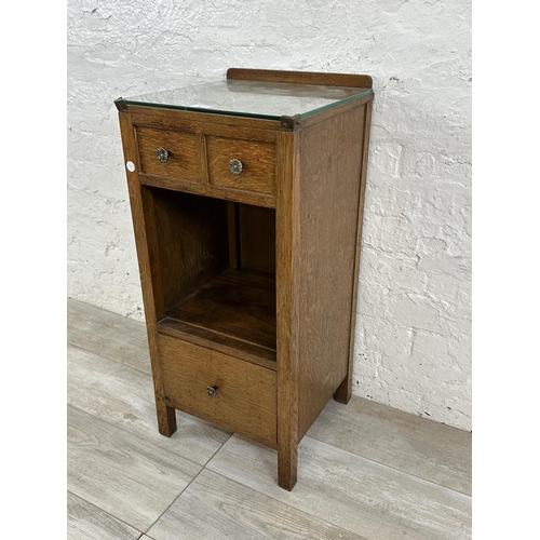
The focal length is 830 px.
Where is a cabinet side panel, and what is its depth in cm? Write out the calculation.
Location: (327, 257)
Opposite edges: (301, 435), (337, 115)
Size in pixels = √((337 − 301)² + (435 − 115)²) = 322 px
Real size ≈ 62.2 cm
Depth = focal length × real size ÷ size in pixels = 830 × 62.2 ÷ 322 = 160.3 cm
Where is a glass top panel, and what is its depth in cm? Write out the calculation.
Location: (252, 97)
Opposite edges: (122, 99), (370, 91)
Size in pixels = √((370 − 122)² + (99 − 91)²) = 248 px
Real size ≈ 45.9 cm
Depth = focal length × real size ÷ size in pixels = 830 × 45.9 ÷ 248 = 153.6 cm
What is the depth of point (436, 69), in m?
1.571
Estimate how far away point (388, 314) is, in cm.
180.7
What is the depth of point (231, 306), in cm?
174.6
